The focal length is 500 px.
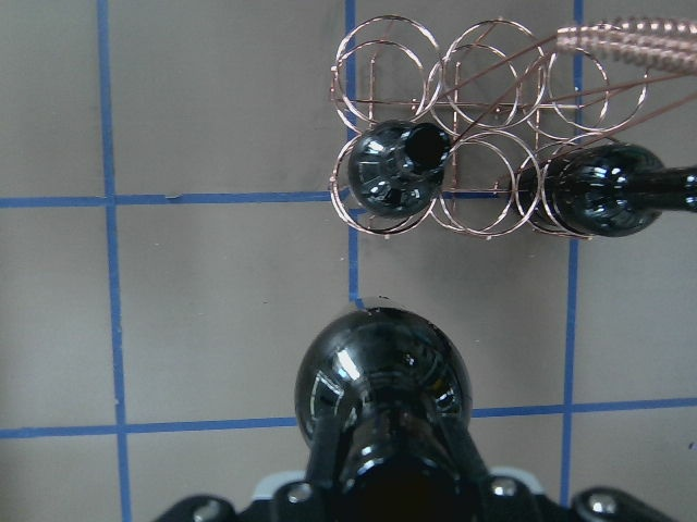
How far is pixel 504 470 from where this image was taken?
0.556 metres

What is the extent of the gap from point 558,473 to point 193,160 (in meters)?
0.520

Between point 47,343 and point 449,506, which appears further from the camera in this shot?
point 47,343

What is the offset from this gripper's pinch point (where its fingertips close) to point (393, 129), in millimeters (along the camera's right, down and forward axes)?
(17, -151, 198)

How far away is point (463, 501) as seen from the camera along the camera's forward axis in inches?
4.70

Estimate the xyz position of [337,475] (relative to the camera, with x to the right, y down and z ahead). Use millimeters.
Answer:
(-4, 54, 125)

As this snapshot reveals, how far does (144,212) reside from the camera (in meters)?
0.506

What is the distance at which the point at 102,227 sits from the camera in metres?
0.504

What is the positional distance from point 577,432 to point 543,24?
0.440m

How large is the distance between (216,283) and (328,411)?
1.189ft

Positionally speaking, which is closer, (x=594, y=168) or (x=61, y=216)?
(x=594, y=168)

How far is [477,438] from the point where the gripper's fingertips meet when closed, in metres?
0.434

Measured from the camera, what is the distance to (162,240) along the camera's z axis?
0.509 meters

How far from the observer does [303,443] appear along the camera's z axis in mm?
540

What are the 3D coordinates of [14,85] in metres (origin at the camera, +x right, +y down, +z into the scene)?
(-0.331, -0.168, 0.486)

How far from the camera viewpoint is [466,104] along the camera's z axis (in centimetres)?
51.2

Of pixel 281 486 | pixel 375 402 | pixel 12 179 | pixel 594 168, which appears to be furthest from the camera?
pixel 12 179

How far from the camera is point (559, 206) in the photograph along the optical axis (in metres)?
0.404

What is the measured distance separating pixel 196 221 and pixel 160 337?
12.6 cm

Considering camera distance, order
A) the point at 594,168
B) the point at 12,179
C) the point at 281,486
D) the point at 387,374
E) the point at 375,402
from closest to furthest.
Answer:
1. the point at 281,486
2. the point at 375,402
3. the point at 387,374
4. the point at 594,168
5. the point at 12,179

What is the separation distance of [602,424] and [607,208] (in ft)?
1.026

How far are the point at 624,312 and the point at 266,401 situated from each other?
1.310 feet

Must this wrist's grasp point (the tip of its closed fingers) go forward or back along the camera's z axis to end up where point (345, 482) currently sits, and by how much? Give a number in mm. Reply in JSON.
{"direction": "back", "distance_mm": 43}

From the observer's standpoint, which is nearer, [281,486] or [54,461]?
[281,486]

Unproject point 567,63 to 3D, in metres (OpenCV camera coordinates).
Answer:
(0.220, -0.201, 0.518)

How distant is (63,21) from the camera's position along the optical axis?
483mm

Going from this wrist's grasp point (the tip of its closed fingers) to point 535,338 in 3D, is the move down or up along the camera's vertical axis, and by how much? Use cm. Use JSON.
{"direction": "down", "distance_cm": 2.8}
